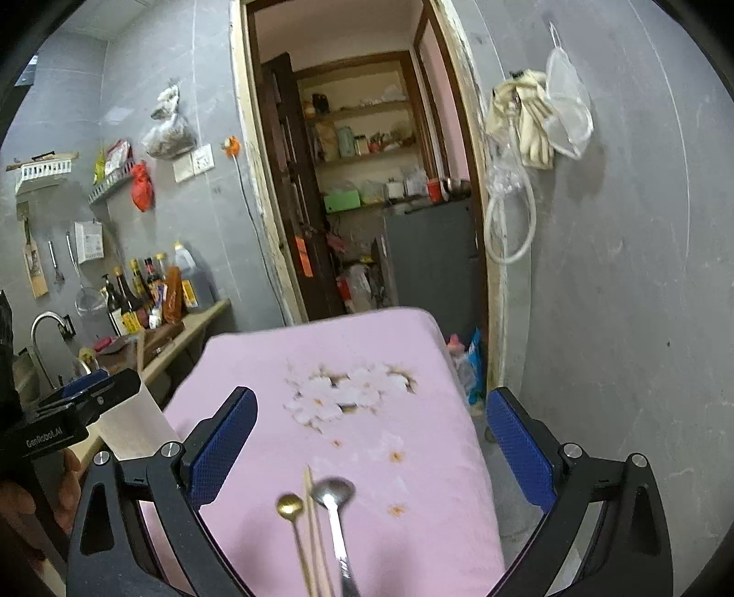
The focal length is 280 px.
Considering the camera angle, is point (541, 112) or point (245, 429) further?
point (541, 112)

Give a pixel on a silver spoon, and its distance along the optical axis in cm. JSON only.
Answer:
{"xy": [332, 489], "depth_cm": 23.4}

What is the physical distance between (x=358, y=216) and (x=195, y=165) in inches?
55.77

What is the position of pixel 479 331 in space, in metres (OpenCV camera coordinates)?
(0.516, 0.102, 1.247)

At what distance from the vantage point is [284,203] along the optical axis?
3.032 ft

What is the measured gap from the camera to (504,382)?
1054mm

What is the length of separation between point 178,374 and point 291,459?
2.459 feet

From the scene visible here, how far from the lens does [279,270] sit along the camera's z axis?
90.1 centimetres

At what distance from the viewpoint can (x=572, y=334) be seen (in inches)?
24.99

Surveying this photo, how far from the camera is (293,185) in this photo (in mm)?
1503

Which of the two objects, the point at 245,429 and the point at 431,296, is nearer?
the point at 245,429

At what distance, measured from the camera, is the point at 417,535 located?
177 mm

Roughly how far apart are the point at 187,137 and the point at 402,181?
5.180ft

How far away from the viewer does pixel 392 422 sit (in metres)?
0.31

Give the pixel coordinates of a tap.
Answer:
(34, 330)

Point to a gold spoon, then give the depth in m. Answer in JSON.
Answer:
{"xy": [288, 505], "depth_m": 0.218}

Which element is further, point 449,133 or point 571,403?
point 449,133

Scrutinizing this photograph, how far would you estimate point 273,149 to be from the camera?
0.84 metres

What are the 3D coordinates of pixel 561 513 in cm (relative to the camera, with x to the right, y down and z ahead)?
(4.5, 4.8, 4.1)

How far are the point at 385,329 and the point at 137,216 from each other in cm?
106.2

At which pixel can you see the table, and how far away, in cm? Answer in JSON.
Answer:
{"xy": [367, 349], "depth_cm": 47.3}
